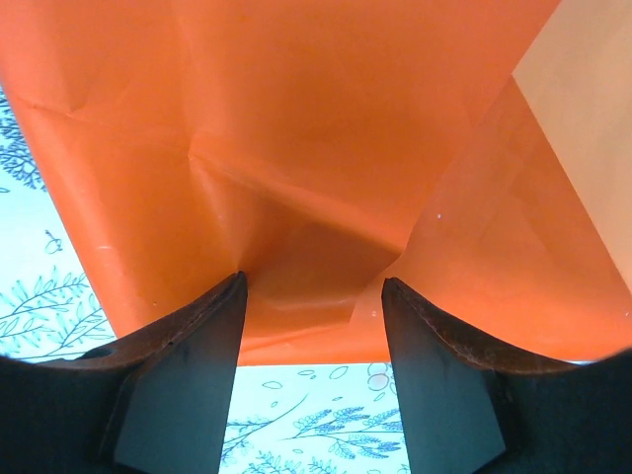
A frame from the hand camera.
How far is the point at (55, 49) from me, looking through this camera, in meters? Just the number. 0.117
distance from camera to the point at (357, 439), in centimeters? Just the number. 19.8
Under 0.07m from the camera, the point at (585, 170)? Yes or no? No.
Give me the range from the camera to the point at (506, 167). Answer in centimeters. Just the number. 15.4
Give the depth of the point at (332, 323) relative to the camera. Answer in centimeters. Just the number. 16.7
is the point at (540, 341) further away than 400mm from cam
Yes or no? No.
